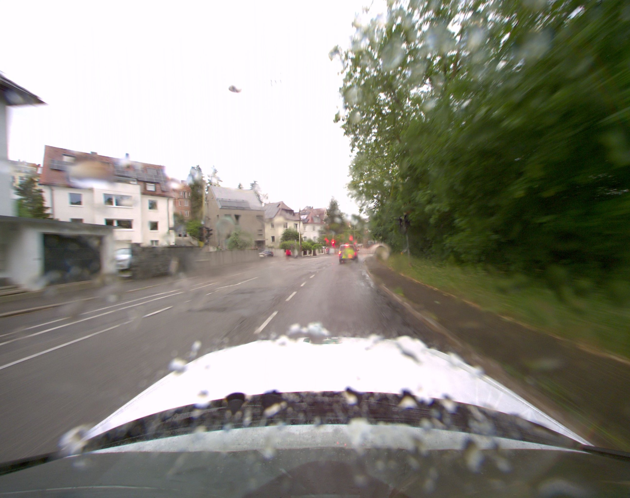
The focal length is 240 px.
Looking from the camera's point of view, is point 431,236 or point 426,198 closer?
point 426,198

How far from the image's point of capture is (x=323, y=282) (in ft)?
35.0

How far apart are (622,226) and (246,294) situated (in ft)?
28.8

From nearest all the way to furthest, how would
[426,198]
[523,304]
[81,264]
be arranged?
1. [523,304]
2. [426,198]
3. [81,264]

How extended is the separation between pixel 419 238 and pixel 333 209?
63.0 meters

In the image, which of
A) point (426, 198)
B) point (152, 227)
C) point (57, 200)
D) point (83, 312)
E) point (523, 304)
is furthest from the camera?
point (152, 227)

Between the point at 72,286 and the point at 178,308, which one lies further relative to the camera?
the point at 72,286

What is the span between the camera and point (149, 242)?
33.6m

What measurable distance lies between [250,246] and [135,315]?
36.3 m

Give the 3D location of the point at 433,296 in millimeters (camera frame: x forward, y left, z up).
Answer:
(6418, -3113, -1323)

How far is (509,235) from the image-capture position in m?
7.59

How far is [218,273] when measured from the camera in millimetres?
13621

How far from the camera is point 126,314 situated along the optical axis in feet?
19.5

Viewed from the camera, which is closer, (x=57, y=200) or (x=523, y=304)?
(x=523, y=304)

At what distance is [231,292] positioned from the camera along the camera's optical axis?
28.6 ft

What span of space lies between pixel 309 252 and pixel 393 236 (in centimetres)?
2846

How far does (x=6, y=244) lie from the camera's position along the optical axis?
8898 millimetres

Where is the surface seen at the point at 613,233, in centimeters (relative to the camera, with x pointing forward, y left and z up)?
(396, -493, 23)

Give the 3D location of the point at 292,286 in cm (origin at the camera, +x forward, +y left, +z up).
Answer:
(965, 112, -159)

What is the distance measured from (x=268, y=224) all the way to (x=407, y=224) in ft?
143

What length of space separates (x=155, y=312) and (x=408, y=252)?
14.1 meters

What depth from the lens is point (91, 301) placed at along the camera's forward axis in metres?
7.64

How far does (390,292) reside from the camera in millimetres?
7466
